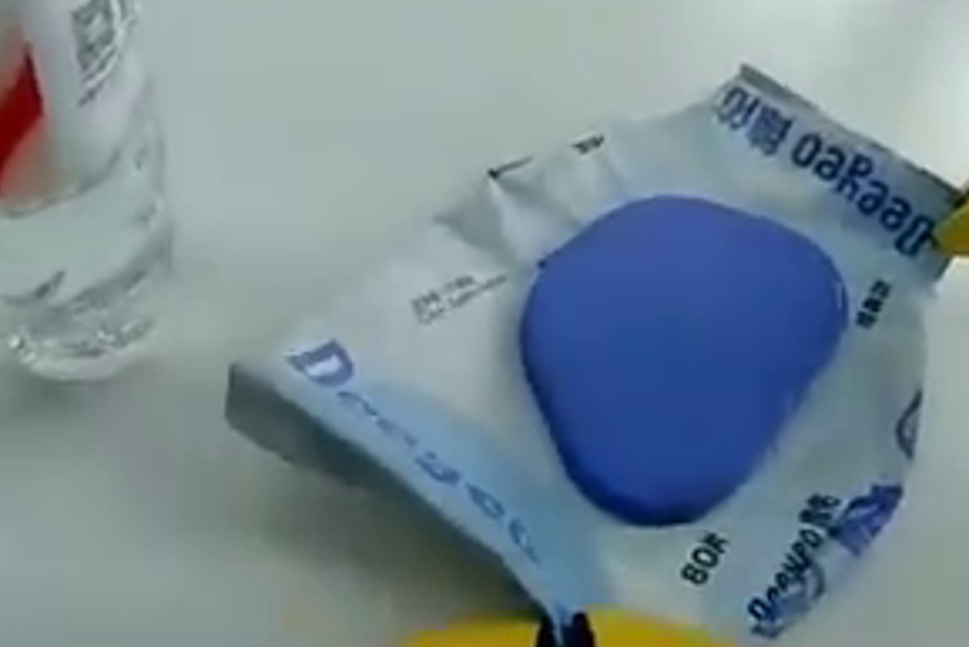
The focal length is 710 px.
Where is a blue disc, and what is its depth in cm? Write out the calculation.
Pixel: (685, 323)
Edge pixels: (542, 265), (782, 425)
Span in the image = sqrt((782 - 542)^2 + (425 - 265)^2) = 288 px
True span ≈ 7.1 cm
Depth = focal length * true span / span in the image = 710 * 7.1 / 288 = 17.5 cm
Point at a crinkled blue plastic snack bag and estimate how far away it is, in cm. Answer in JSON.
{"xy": [393, 390], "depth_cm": 13.5}
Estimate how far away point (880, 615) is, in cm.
15.5
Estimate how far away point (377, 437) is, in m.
0.122
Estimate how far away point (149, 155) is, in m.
0.126
